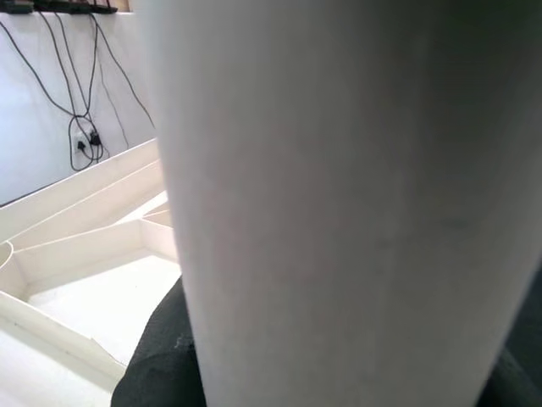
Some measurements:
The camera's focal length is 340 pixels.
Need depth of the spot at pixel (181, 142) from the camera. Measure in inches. About 2.1 in.
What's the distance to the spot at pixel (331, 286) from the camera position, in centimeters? About 5.4 cm.
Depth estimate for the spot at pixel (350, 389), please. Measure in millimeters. About 64 mm.
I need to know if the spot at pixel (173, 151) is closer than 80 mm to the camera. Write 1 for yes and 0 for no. 1
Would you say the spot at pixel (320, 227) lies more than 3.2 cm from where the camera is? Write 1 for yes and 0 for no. 1
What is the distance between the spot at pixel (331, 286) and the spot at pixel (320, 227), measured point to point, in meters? About 0.010 m.
